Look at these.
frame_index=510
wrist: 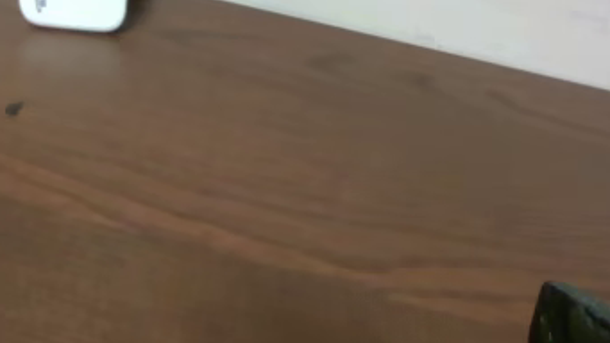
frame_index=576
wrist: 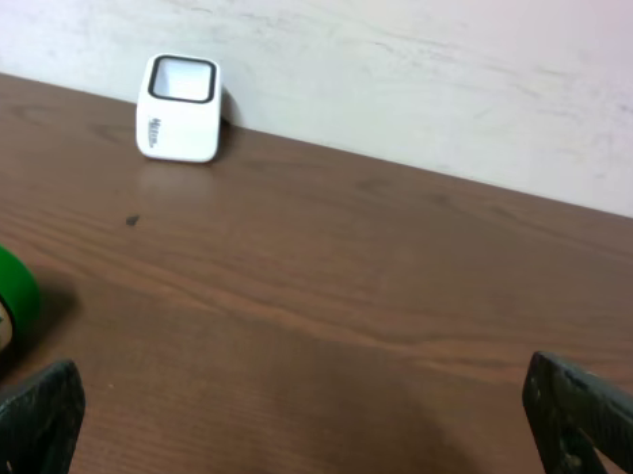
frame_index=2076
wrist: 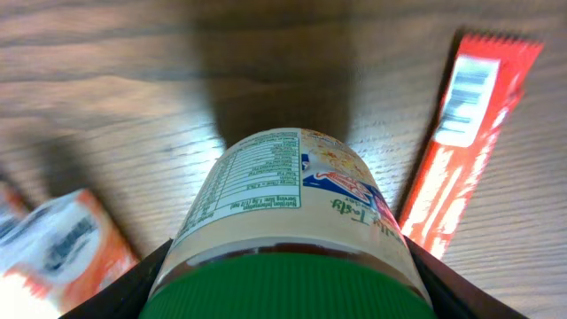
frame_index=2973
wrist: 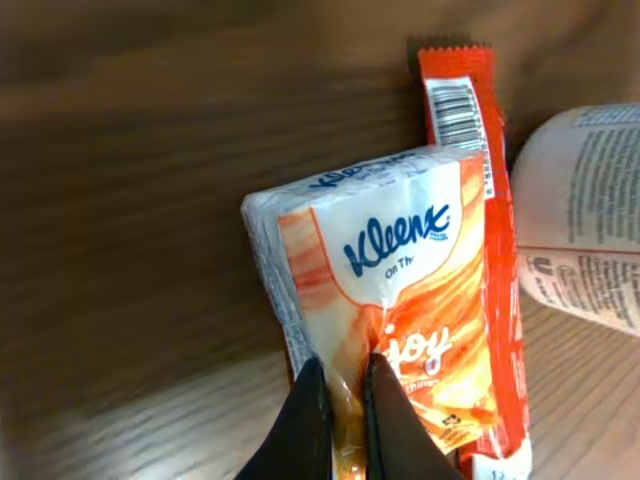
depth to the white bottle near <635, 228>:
0.094m.
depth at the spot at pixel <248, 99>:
0.091m.
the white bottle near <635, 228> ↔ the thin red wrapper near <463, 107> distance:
0.049m.
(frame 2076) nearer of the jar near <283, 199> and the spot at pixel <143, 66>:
The jar near <283, 199>.
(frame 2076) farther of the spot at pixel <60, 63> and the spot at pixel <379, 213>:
The spot at pixel <60, 63>.
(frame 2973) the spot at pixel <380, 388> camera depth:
0.075m.
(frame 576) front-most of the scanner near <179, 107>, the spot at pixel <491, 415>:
The spot at pixel <491, 415>.
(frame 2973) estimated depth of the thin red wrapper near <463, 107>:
0.107m.
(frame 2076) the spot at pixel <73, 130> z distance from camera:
0.126m.
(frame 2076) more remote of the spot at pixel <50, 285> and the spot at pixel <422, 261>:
The spot at pixel <50, 285>.
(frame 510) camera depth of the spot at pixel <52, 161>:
0.336m.
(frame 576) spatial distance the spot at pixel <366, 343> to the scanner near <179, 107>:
0.315m.
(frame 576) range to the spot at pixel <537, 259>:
0.454m.
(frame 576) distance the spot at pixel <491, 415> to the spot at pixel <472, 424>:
0.017m.
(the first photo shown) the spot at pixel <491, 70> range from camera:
0.582m.
